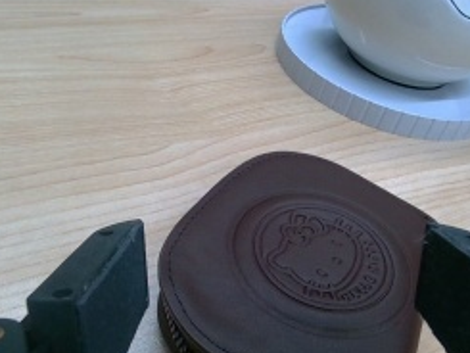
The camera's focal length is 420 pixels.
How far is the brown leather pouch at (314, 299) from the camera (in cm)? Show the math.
Physical size ~ 8.5 cm
Edge pixels: (159, 259), (419, 327)
Size in the image = sqrt((419 - 159)**2 + (327 - 259)**2) = 269 px
Depth = focal length * physical size / size in the image = 420 * 8.5 / 269 = 13.3 cm
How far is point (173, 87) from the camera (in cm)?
24.6
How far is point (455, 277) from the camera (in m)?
0.09
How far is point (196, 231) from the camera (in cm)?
13.9
